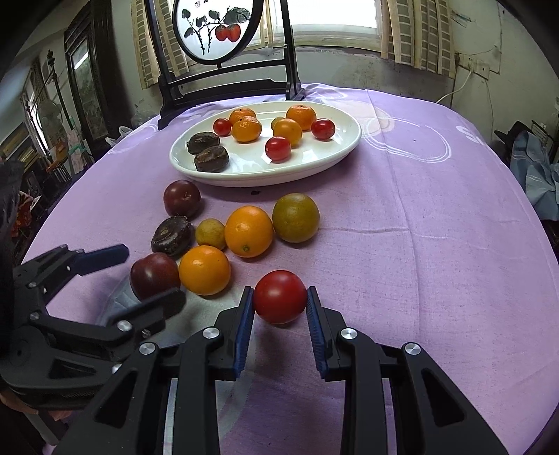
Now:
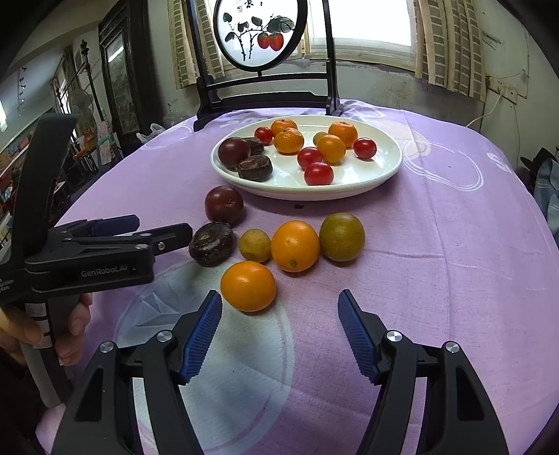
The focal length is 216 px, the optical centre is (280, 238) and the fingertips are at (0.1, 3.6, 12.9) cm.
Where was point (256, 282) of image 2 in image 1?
[210, 266]
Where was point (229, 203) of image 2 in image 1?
[185, 196]
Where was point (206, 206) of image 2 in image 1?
[165, 201]
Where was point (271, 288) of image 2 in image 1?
[226, 272]
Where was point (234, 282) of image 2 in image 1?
[190, 268]
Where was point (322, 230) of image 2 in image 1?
[274, 213]
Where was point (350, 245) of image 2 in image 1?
[302, 225]
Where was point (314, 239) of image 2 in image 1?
[266, 223]
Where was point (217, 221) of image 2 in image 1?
[175, 215]
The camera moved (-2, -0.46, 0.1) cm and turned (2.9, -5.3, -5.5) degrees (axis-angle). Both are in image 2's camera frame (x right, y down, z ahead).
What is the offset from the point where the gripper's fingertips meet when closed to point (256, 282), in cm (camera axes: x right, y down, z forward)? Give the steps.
Match in image 1: (210, 266)
Lens distortion: too large to triangulate
Estimated depth ~ 13.3 cm
Right of the camera = (x - centre x) * depth / focal length = (256 - 280) * 13.3 / 216 = -1.5 cm
Down from the camera = (y - centre y) * depth / focal length = (282 - 238) * 13.3 / 216 = 2.7 cm
Offset = (right, down, depth) - fingertips = (-1.5, 2.7, 13.3) - (0.1, 3.6, 12.9) = (-1.6, -0.9, 0.4) cm
Between the fingers? maybe
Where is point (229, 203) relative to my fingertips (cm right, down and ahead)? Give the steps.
Match in image 1: (185, 196)
Lens distortion: too large to triangulate
Estimated depth ~ 19.4 cm
Right of the camera = (x - centre x) * depth / focal length = (229 - 280) * 19.4 / 216 = -4.6 cm
Down from the camera = (y - centre y) * depth / focal length = (203 - 238) * 19.4 / 216 = -3.1 cm
Offset = (right, down, depth) - fingertips = (-4.6, -3.1, 19.4) - (0.1, 3.6, 12.9) = (-4.7, -6.7, 6.5) cm
Between the fingers? no
